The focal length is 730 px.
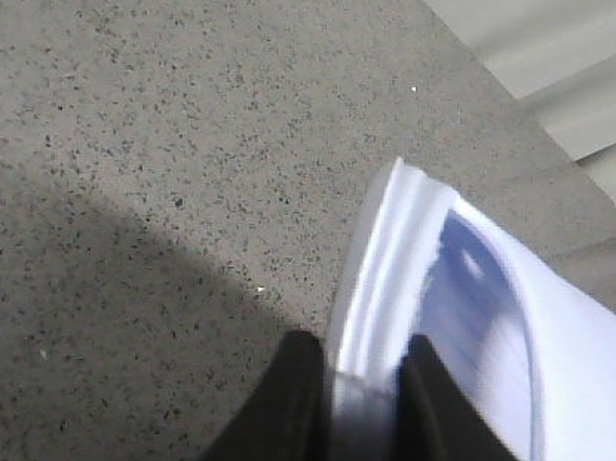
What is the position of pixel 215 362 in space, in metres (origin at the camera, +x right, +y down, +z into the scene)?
(-0.038, 0.055, 0.316)

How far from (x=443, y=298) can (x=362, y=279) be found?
0.055 metres

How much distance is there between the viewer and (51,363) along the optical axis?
0.859 ft

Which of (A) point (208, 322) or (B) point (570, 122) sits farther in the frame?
(B) point (570, 122)

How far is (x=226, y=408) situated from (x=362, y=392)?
0.224 meters

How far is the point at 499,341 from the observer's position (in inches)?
6.45

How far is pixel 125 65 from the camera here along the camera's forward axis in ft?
1.062

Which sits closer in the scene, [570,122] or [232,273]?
[232,273]

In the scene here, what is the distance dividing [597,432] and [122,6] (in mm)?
272

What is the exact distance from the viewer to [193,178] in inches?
13.22

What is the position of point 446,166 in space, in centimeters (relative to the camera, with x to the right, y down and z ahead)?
(10.2, -4.7, 53.3)

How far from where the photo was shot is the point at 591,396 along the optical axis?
151mm

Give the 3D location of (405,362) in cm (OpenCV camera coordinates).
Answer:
(1.4, 1.8, 10.3)

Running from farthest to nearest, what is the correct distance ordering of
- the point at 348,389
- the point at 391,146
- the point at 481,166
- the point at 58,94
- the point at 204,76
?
1. the point at 481,166
2. the point at 391,146
3. the point at 204,76
4. the point at 58,94
5. the point at 348,389

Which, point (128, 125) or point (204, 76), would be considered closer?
point (128, 125)

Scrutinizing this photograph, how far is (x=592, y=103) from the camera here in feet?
2.309

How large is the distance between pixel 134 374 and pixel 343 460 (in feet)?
0.658

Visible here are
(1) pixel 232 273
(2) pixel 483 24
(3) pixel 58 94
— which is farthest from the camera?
(2) pixel 483 24

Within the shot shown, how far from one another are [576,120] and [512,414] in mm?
613

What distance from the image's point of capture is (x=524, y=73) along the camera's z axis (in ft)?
2.164

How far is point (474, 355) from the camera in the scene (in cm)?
16.2

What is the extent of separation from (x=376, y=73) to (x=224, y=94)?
0.159 m

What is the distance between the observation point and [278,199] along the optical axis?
0.376m
